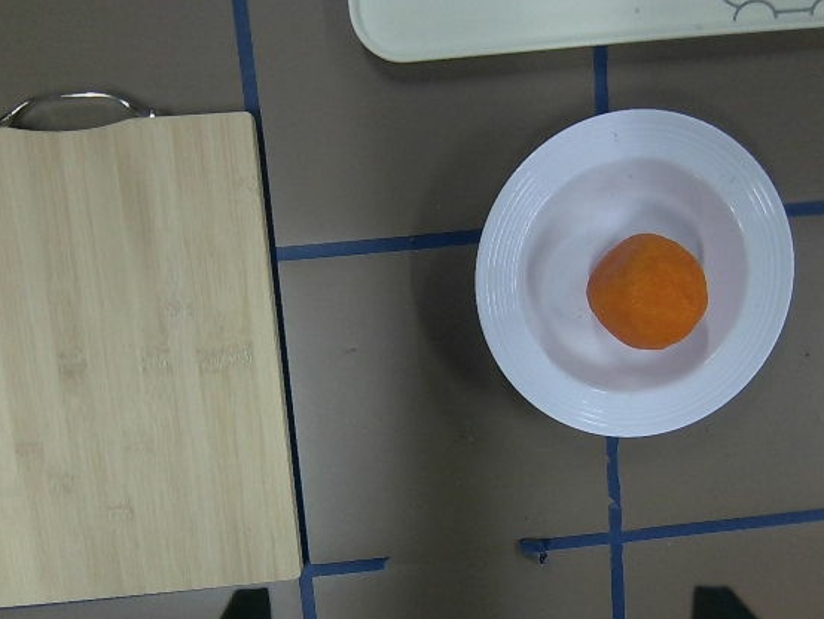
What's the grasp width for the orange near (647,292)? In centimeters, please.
About 7.3 cm
